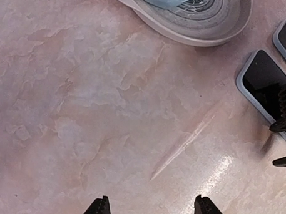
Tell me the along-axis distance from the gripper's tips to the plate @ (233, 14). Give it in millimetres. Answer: 239 millimetres
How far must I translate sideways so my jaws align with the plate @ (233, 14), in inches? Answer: right by 4.6 inches
